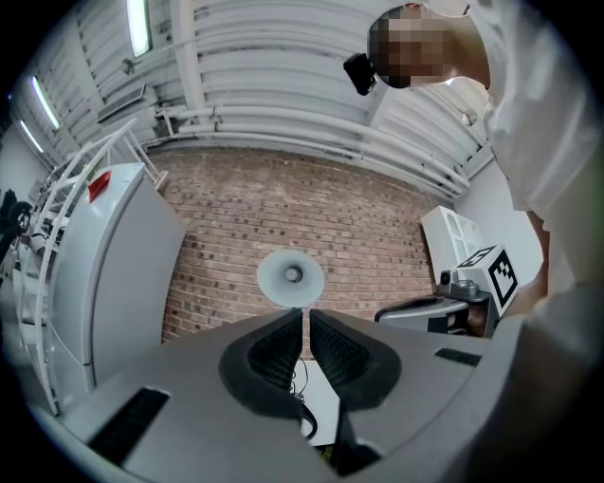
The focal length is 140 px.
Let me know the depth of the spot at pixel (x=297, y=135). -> Its depth is about 46.9 in.
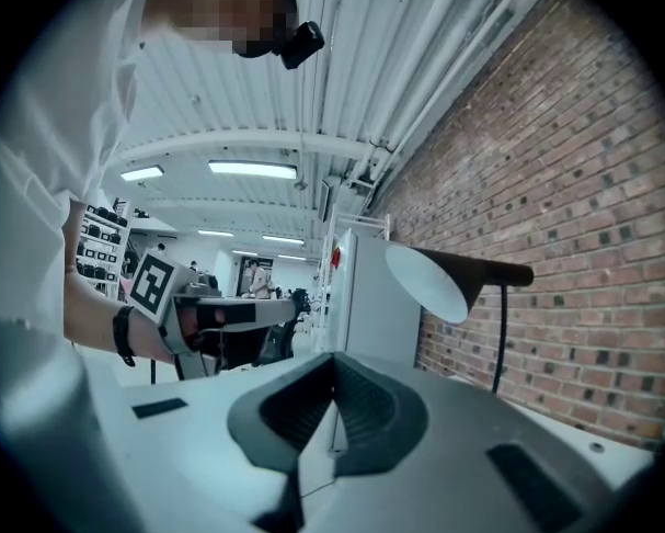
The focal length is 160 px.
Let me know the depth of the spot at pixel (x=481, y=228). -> Its depth is about 26.2 in.
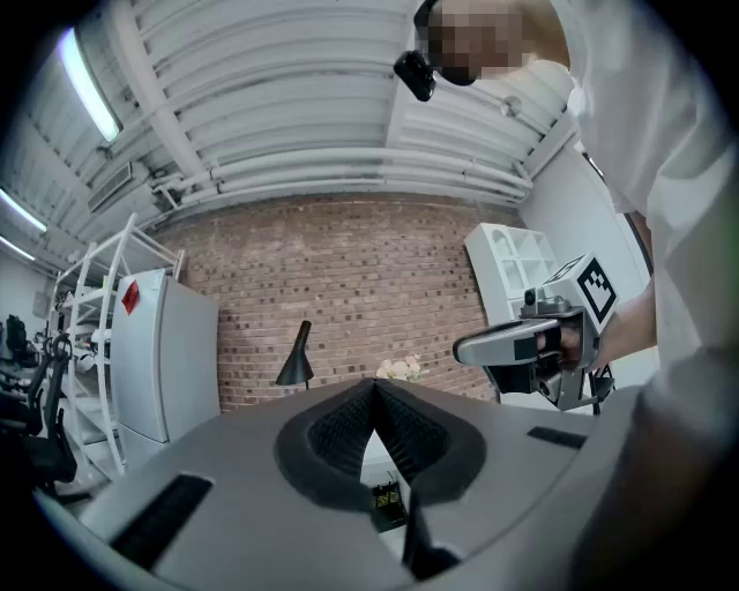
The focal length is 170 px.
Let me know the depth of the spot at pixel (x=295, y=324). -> Its depth is about 45.4 in.
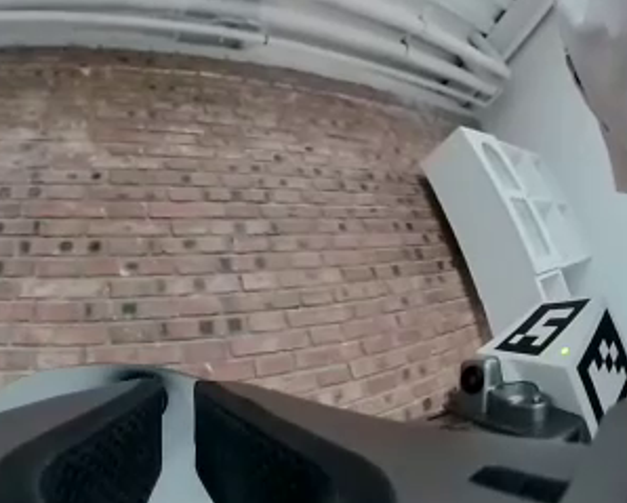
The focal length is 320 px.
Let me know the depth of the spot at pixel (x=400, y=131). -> Its depth is about 70.7 in.
